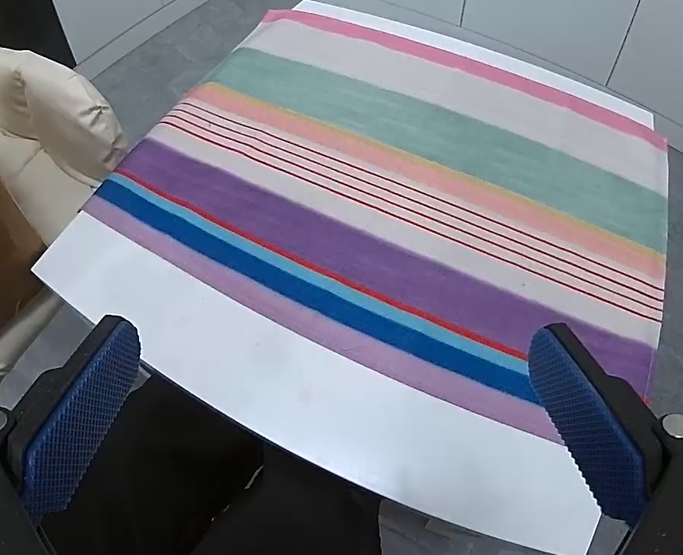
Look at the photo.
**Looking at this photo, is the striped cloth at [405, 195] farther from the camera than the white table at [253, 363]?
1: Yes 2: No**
1

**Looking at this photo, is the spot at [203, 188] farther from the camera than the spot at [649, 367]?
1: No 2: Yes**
2

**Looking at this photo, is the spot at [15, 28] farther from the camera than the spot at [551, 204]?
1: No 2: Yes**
2

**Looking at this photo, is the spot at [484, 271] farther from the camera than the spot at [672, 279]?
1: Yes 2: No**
2

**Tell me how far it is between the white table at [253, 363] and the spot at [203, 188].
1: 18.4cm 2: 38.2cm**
1

